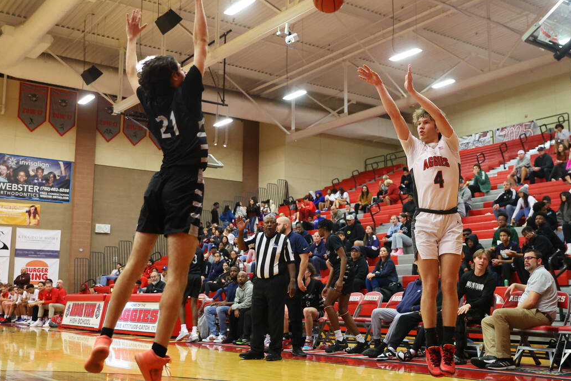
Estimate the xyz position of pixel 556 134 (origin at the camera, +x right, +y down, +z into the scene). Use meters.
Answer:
(8.04, -1.65, 17.39)

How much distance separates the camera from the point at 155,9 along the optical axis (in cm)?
1802

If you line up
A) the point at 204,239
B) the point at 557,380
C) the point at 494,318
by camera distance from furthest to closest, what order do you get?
the point at 204,239, the point at 494,318, the point at 557,380

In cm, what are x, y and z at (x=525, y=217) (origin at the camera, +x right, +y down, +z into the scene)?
(503, 56, 1235)

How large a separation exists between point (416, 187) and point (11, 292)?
58.1 feet

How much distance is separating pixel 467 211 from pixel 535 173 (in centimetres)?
207

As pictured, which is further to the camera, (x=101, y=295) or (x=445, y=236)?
(x=101, y=295)

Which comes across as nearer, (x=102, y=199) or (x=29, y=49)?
(x=29, y=49)

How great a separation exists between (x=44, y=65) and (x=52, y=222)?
6117 millimetres

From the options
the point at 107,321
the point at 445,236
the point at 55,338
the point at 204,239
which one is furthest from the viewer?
the point at 204,239

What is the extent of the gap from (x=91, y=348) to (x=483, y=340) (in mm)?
5371

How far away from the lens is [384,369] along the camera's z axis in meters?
6.47

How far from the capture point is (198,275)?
34.7 feet

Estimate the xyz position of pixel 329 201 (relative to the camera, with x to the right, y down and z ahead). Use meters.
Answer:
(1.58, 0.40, 21.21)

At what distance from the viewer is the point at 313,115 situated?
25087 mm

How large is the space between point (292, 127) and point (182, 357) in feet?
54.9

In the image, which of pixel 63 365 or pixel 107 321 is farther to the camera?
pixel 63 365

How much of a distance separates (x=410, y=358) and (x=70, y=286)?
18.2 meters

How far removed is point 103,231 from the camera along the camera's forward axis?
23.5m

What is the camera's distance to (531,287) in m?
7.01

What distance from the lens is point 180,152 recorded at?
140 inches

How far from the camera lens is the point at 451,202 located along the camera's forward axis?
4.53m

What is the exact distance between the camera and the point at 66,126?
76.7ft
